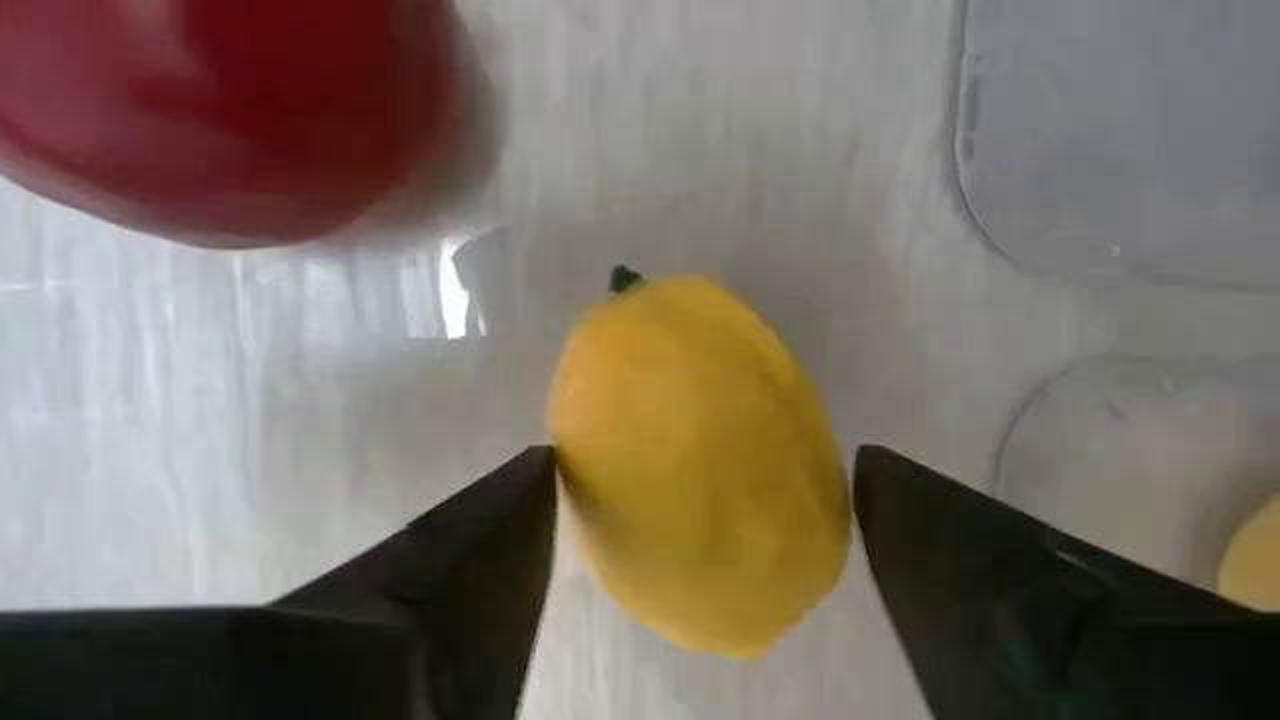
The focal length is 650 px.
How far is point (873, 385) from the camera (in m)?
0.146
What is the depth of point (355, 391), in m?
0.135
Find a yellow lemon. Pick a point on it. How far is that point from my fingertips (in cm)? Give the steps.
Where the fingertips would meet: at (706, 479), depth ≈ 11.0 cm
Yellow lemon: at (691, 429), depth ≈ 9.8 cm
Forward = object depth - fingertip depth = 9.8 - 11.0 = -1.2 cm
Right of the fingertips ≈ -0.3 cm
Down from the fingertips ≈ -1.0 cm
Distance = √(forward² + right² + down²) = √((-1.2)² + (-0.3)² + (-1.0)²) = 1.6 cm
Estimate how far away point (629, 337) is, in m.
0.103
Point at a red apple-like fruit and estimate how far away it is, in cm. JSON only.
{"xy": [221, 121], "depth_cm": 7.5}
